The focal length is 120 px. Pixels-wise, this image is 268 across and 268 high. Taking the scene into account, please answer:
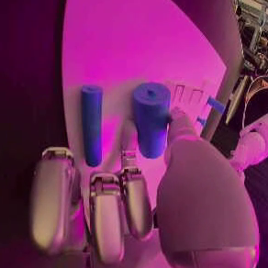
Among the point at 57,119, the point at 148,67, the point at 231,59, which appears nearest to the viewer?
the point at 57,119

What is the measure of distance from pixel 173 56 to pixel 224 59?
0.790 feet

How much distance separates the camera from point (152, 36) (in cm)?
10.0

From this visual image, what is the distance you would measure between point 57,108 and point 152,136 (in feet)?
0.269

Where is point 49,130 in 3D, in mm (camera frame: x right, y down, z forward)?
(-60, -4, 79)

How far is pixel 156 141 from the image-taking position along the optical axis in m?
0.121

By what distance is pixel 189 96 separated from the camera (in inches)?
6.23

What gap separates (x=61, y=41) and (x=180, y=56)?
4.98 inches

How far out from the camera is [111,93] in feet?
0.326

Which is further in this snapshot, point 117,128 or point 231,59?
point 231,59

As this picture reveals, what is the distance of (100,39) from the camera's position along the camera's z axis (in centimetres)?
7.6

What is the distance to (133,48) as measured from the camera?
0.094m

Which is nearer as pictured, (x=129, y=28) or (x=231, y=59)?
(x=129, y=28)

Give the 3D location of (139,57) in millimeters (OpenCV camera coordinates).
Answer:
(4, -54, 102)

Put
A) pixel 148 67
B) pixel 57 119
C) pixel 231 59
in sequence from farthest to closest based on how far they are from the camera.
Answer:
1. pixel 231 59
2. pixel 148 67
3. pixel 57 119

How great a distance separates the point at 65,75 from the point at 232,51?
1.416ft

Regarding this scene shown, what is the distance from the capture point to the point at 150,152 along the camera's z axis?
12.9 cm

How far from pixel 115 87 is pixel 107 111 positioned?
0.69 inches

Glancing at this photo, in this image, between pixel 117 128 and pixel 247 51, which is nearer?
pixel 117 128

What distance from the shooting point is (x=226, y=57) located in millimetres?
255

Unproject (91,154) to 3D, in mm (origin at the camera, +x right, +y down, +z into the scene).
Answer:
(-32, 12, 91)

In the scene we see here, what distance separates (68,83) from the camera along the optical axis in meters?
0.074
